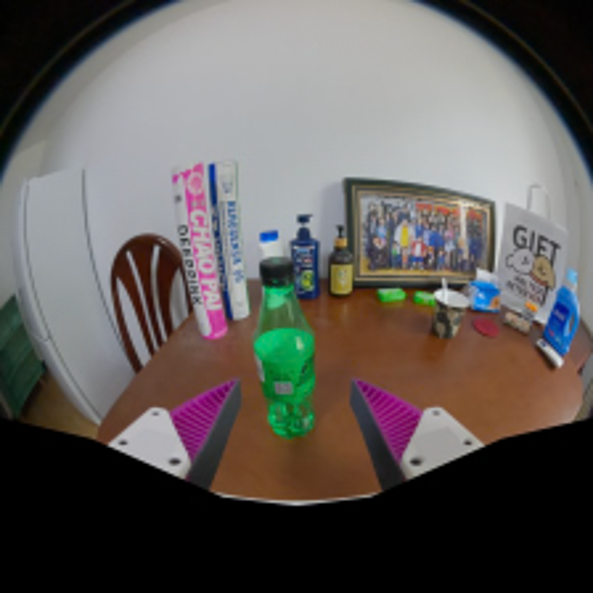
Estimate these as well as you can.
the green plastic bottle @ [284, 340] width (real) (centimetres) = 6
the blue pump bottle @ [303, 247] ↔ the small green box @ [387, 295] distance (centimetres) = 28
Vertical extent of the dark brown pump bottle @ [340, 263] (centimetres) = 19
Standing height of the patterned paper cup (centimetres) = 9
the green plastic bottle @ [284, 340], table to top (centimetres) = 25
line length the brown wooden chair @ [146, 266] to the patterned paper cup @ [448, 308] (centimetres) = 94
